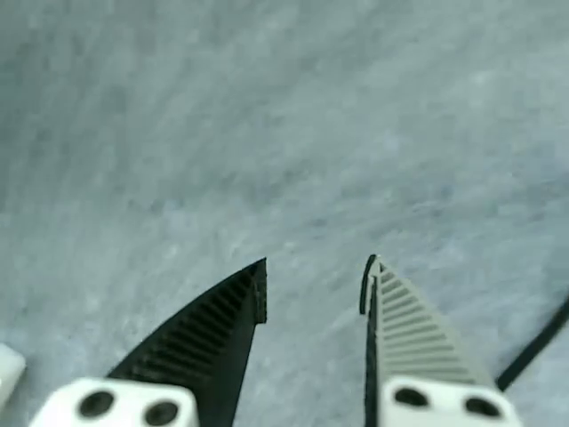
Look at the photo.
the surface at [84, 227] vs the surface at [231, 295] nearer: The surface at [231, 295]
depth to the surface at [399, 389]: 2.9 inches
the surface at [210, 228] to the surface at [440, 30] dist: 4.3 inches
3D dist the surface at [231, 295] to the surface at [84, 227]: 3.4 inches
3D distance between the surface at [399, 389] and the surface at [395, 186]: 3.5 inches
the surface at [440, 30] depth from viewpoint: 5.2 inches
